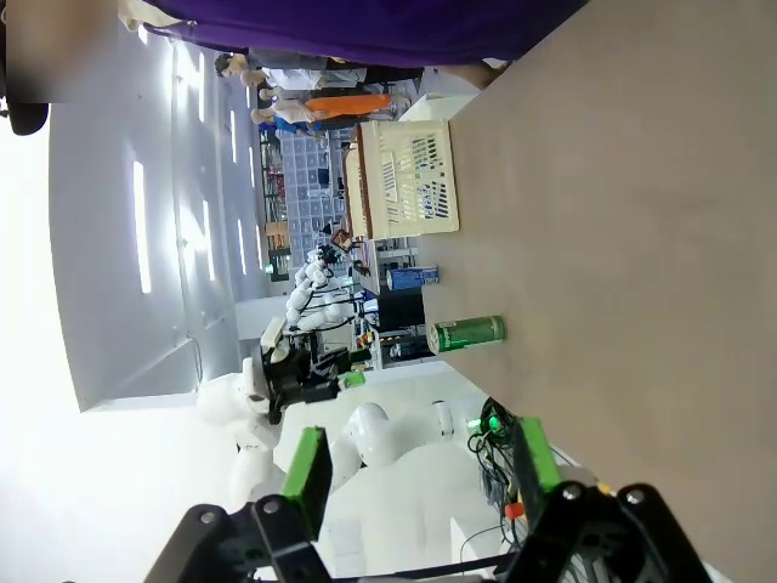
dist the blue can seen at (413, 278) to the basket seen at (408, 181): 270 millimetres
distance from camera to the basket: 857 millimetres
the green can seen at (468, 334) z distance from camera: 705 millimetres
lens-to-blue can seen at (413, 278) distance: 1054 millimetres
